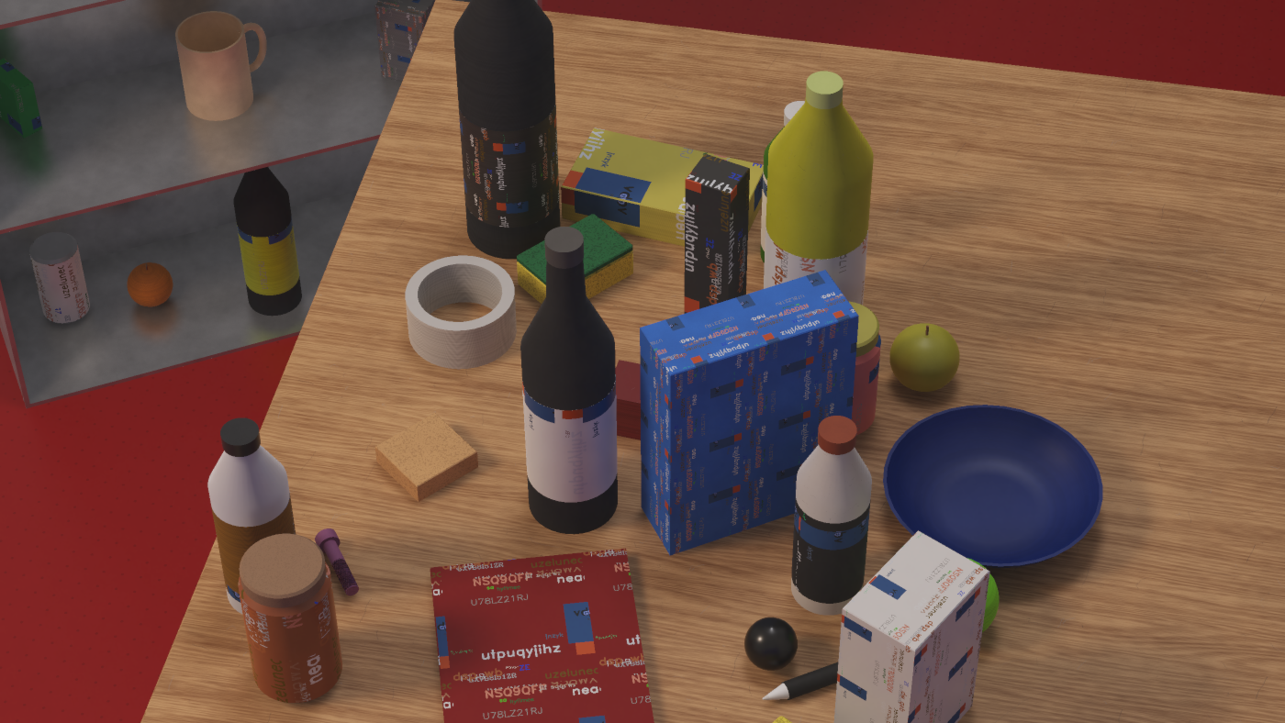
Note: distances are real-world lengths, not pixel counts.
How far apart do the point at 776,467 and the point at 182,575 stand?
4.702 ft

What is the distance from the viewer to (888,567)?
6.582 feet

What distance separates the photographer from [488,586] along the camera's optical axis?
7.212 feet

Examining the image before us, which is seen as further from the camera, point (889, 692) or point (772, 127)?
point (772, 127)

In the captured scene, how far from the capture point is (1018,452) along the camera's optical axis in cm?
229.8

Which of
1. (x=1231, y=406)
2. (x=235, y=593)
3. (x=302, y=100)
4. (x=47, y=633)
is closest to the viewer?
(x=235, y=593)

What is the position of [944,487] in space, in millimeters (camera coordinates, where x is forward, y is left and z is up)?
(2281, -258, -108)

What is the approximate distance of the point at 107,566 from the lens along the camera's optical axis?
136.16 inches

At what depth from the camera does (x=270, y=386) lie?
3.688m

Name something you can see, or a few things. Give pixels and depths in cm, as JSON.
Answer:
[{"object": "jar", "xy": [290, 618], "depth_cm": 204.6}]

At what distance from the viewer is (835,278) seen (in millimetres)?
2281

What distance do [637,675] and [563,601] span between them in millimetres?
98

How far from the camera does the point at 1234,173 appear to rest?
2573 millimetres

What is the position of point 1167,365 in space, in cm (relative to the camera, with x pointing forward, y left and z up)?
(238.9, -46.9, -0.4)

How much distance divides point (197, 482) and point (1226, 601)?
173.8cm

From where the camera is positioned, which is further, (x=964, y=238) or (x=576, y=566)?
(x=964, y=238)

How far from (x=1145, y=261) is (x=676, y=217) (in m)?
0.438

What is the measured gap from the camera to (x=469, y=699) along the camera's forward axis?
2.116 metres
